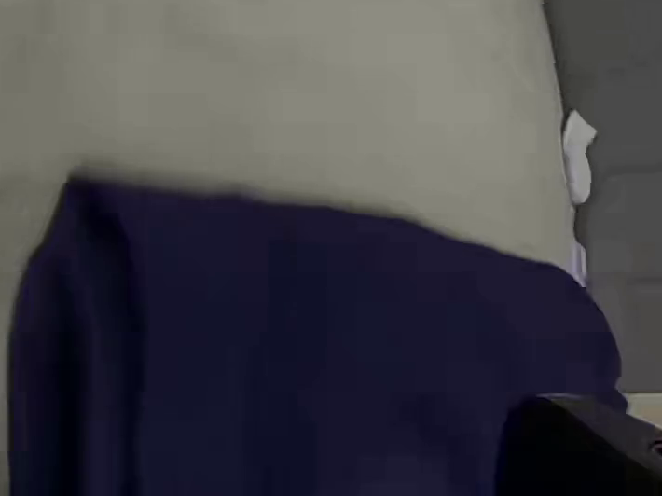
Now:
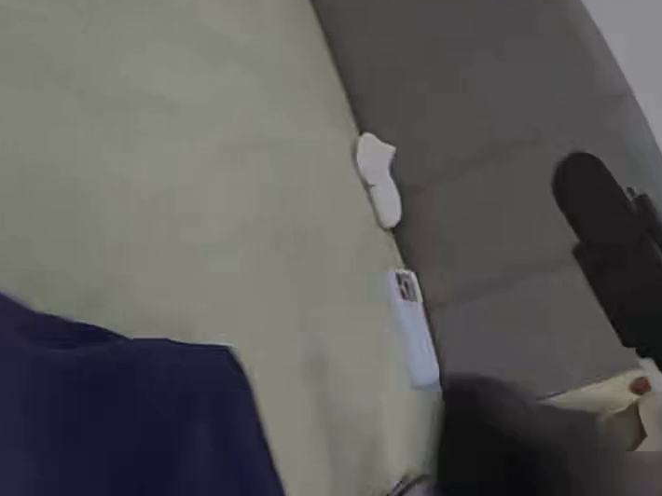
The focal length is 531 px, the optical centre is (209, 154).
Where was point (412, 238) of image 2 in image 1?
[591, 218]
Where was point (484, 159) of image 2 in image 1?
out of view
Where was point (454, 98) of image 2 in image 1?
[654, 101]
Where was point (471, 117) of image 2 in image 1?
out of view
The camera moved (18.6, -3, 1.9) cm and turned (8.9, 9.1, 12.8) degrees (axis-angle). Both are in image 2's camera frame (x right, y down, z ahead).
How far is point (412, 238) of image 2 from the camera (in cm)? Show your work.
Same point in image 1: (591, 218)
Lens distortion: too large to triangulate
Depth ~ 70.4 cm
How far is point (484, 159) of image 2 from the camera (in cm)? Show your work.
Same point in image 1: out of view, so can't triangulate
Depth ~ 65.2 cm
